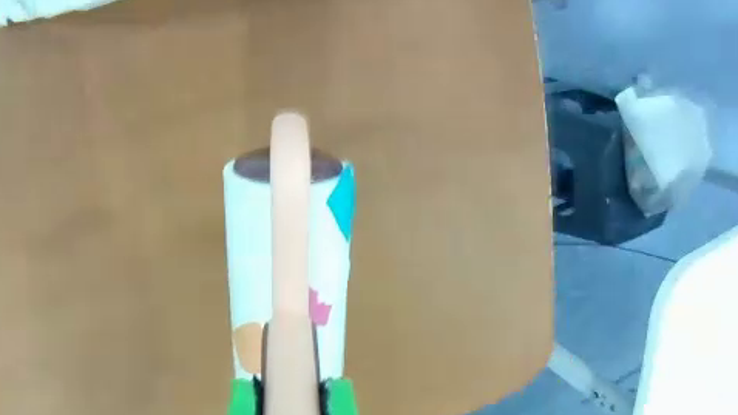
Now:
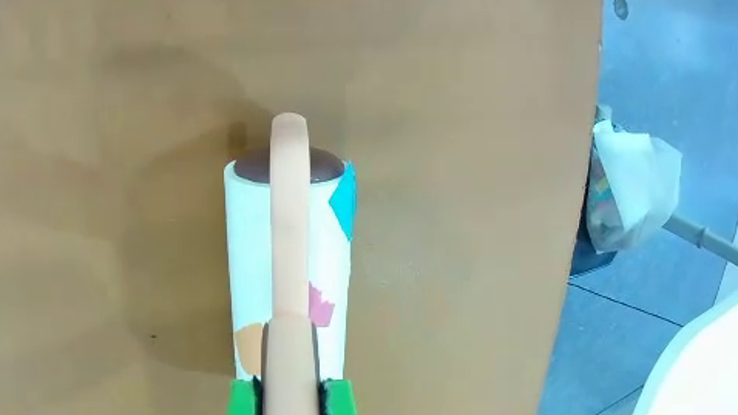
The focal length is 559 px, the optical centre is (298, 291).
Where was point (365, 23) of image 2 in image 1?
[333, 64]
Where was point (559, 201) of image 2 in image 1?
[527, 166]
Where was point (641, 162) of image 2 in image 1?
[668, 123]
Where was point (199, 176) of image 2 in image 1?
hidden
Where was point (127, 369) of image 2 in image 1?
[204, 322]
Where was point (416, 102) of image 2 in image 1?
[383, 111]
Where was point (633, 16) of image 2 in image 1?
out of view
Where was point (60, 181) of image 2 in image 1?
[146, 198]
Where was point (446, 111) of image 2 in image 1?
[409, 113]
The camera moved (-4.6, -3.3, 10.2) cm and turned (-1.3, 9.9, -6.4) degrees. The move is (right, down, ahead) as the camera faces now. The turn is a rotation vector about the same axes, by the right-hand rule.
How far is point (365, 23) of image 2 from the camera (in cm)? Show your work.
In image 1: (333, 64)
Lens distortion: too large to triangulate
Depth by eye ≈ 21.5 cm
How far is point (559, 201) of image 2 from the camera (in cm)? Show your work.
In image 1: (527, 166)
Lens distortion: too large to triangulate
Depth by eye ≈ 31.4 cm
